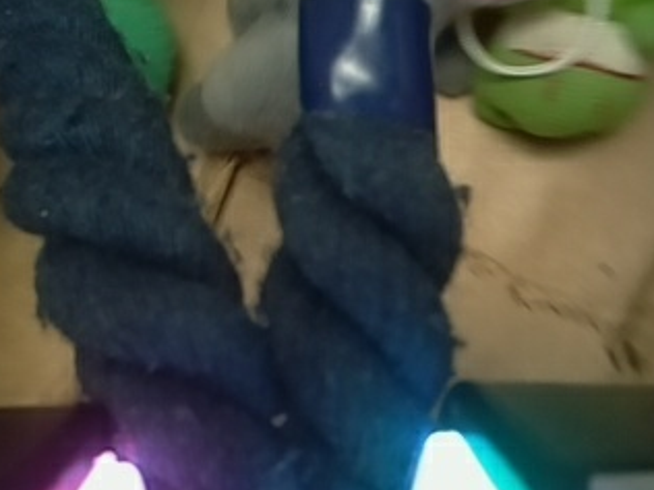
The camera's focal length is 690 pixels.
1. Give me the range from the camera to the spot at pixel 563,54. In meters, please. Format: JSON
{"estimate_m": 0.148}
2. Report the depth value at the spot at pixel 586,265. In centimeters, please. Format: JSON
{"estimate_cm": 17.8}
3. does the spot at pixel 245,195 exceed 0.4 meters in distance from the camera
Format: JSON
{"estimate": false}
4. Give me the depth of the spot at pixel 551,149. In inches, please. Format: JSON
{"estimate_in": 7.0}
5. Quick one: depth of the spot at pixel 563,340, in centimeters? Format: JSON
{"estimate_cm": 17.9}
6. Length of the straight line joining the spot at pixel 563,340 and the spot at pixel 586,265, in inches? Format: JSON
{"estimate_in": 0.8}
